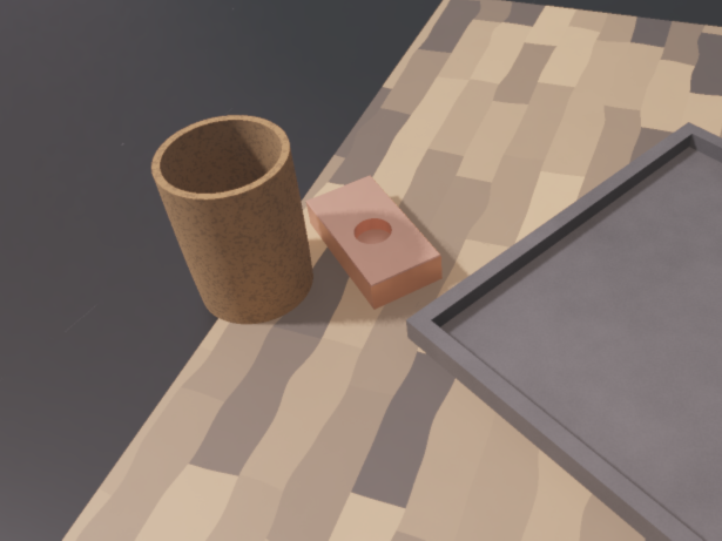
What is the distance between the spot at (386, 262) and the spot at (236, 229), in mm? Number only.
72
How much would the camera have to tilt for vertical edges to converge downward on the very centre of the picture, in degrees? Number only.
45
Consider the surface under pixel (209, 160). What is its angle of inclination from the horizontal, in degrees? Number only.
90
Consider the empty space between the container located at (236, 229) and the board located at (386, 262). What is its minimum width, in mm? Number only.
11
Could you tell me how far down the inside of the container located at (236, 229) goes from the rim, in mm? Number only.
72
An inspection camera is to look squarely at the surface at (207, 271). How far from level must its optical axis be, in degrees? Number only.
2
